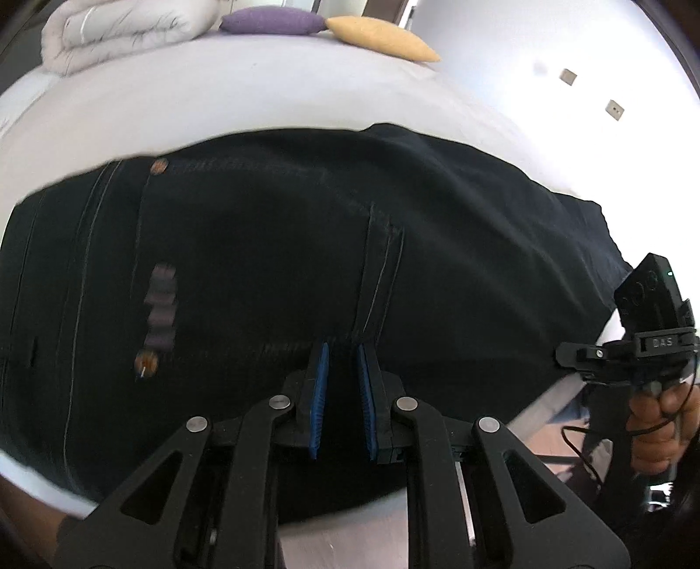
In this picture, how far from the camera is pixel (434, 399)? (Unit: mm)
approx. 129 mm
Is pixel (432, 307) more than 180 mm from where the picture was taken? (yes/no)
no
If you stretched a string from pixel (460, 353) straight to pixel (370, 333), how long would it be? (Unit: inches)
approx. 2.2 in
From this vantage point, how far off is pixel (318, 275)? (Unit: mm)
approx. 138 mm
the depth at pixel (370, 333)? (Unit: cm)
approx. 13.3 cm
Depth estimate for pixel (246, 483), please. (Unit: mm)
approx. 45 mm
